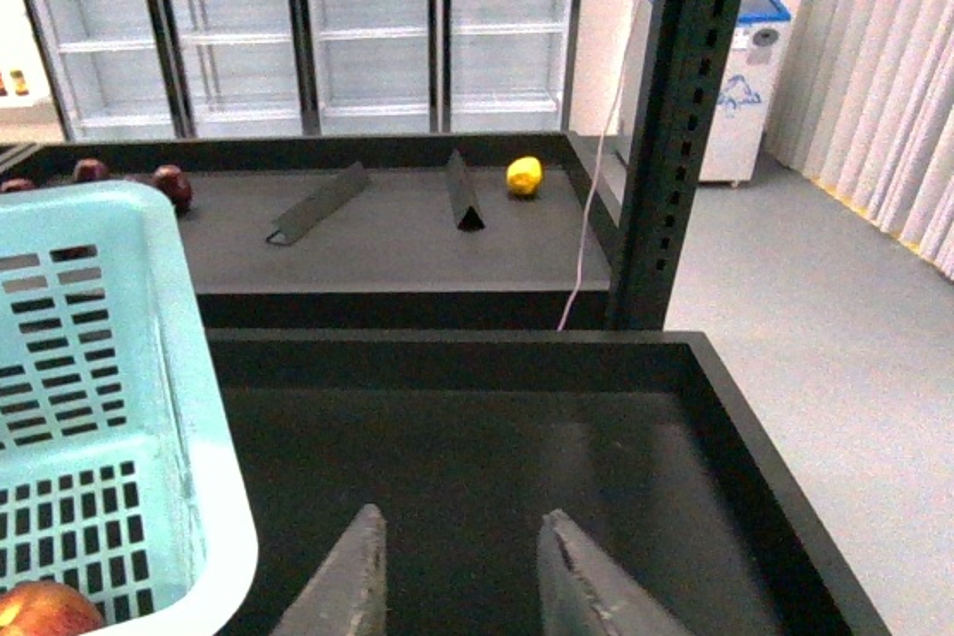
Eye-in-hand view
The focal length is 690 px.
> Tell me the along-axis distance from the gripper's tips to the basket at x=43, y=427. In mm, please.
Approx. 312 millimetres
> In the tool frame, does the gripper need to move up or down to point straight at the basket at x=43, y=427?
Down
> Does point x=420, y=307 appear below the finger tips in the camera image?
No
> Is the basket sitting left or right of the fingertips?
Left
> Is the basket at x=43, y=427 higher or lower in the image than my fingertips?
Higher
